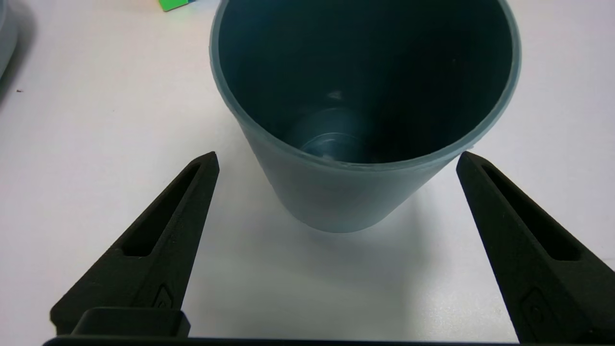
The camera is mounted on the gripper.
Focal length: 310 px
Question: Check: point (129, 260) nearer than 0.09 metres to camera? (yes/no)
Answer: Yes

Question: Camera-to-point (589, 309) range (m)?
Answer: 0.061

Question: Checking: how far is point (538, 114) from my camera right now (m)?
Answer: 0.183

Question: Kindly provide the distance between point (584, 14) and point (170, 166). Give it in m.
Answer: 0.283

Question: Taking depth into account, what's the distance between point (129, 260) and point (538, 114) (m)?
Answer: 0.216

